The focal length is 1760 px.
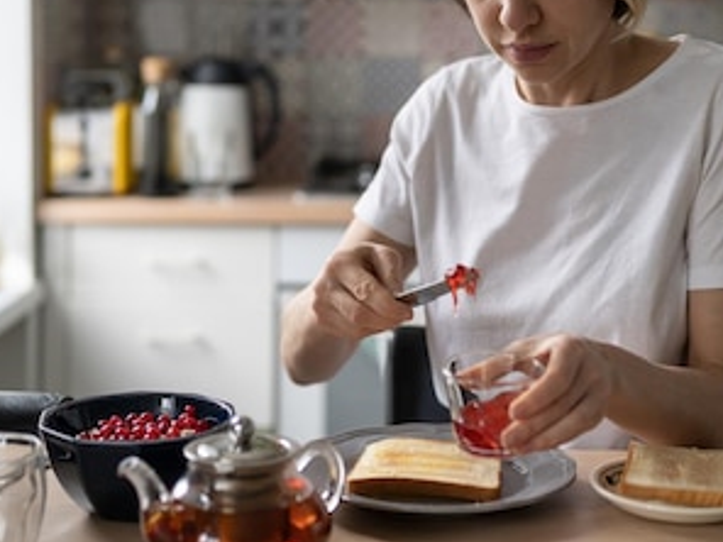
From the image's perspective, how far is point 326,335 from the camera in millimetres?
1923

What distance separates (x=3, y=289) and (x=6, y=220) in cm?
17

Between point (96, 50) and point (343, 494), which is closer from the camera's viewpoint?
point (343, 494)

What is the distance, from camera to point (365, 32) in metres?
4.33

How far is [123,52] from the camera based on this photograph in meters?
4.33

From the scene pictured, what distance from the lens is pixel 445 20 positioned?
14.1ft

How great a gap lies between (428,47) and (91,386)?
1192mm

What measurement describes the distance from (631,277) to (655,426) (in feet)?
0.87

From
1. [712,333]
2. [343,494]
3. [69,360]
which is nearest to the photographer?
[343,494]

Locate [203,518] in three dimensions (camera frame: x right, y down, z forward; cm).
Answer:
(-12, 18, 131)

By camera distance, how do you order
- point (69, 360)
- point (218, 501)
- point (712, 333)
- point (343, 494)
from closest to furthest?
point (218, 501) < point (343, 494) < point (712, 333) < point (69, 360)

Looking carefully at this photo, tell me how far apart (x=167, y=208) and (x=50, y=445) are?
2.28 metres

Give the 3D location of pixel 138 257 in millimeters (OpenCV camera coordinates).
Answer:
(-479, -29, 3801)

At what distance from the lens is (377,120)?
171 inches

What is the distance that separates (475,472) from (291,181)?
2.82 m

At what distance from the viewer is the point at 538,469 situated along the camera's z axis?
5.34 feet

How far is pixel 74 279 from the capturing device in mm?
3819

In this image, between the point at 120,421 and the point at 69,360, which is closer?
the point at 120,421

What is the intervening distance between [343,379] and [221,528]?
7.85ft

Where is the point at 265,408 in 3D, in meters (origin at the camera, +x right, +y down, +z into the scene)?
(-0.21, 0.30, 3.82)

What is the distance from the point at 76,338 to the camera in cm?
383

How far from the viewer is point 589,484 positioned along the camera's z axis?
1633 millimetres

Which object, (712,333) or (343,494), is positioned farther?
(712,333)
